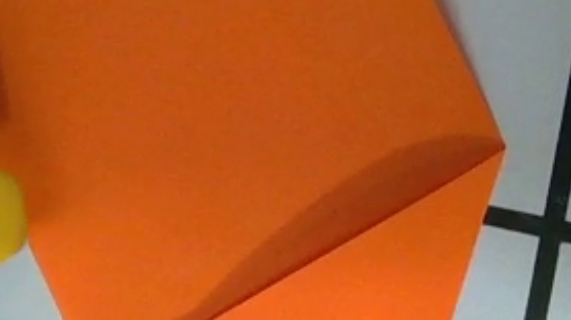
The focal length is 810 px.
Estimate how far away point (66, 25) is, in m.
0.17
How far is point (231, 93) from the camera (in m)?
0.17
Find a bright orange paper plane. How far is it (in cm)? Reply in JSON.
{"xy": [187, 25], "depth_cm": 16.9}
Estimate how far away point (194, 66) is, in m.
0.17
